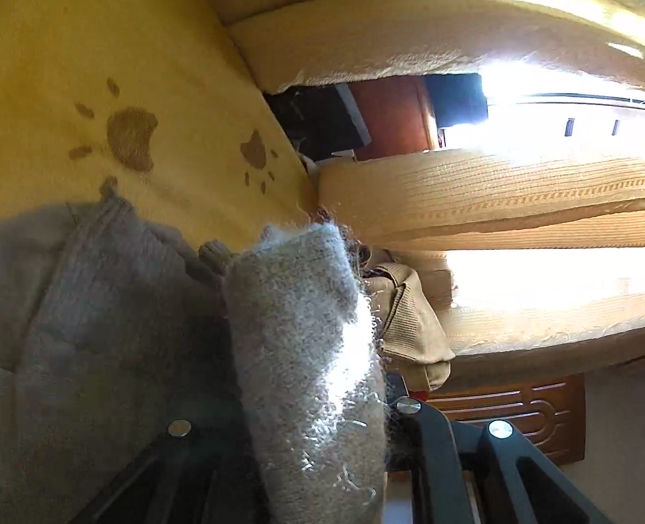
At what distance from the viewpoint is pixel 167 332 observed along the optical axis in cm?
12.5

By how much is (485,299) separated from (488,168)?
1.719ft

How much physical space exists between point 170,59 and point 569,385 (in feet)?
7.692

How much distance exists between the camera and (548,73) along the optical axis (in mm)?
150

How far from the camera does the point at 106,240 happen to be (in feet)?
0.326

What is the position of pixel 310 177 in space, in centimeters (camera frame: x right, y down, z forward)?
(-1.4, -9.6, 33.0)

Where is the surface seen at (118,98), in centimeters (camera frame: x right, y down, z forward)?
(-10.7, -8.4, 11.1)

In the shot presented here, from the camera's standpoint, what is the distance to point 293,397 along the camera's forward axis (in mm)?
61

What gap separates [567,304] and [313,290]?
76.7 cm

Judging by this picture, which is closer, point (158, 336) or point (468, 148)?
point (158, 336)

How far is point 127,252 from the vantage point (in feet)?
0.361

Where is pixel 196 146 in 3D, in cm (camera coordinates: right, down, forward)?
(-7.9, -7.2, 16.6)

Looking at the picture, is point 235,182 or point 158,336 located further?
point 235,182

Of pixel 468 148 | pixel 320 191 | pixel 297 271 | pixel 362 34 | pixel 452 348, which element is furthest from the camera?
pixel 452 348

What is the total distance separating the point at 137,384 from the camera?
0.337 feet

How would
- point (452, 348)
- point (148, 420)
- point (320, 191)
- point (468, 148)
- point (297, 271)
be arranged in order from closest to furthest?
point (297, 271) → point (148, 420) → point (468, 148) → point (320, 191) → point (452, 348)

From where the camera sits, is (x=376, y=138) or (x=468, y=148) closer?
(x=468, y=148)

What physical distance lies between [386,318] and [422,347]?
0.333ft

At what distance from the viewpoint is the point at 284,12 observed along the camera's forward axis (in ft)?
0.536

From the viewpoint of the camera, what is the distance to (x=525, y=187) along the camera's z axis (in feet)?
0.716

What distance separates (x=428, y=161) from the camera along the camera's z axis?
0.249 metres

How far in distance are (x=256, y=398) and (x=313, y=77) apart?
24.6 centimetres
